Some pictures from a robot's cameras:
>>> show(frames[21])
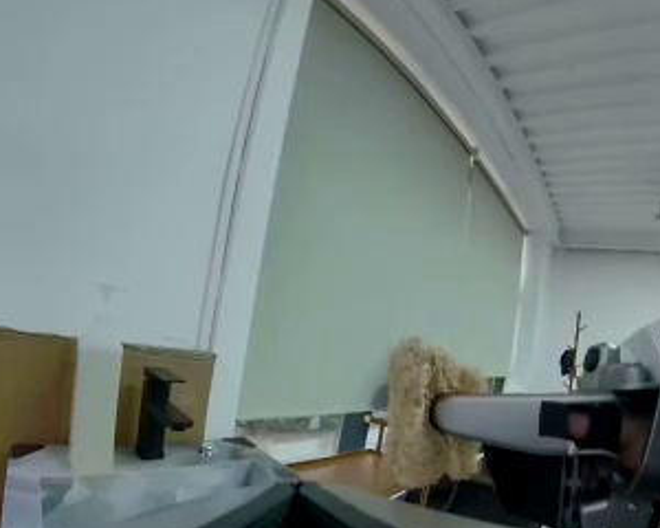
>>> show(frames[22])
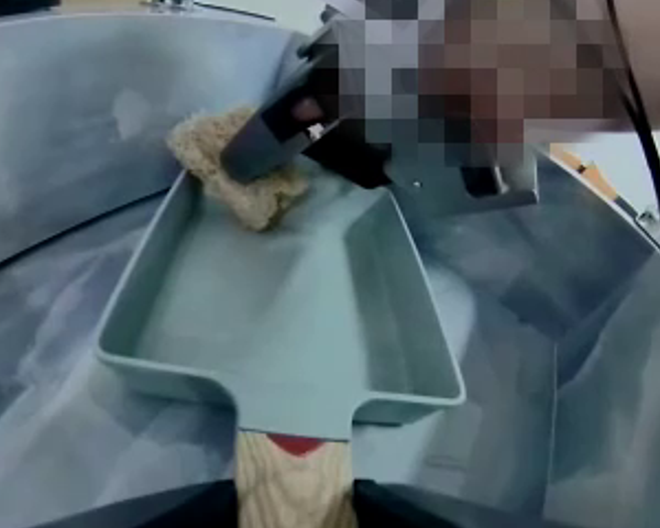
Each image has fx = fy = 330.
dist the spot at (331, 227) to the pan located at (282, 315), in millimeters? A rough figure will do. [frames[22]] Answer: 108 millimeters.
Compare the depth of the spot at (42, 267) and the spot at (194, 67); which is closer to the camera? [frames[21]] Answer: The spot at (42, 267).
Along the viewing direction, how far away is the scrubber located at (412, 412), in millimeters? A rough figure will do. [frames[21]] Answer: 178 millimeters.
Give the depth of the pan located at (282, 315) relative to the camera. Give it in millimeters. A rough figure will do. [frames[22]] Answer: 189 millimeters.
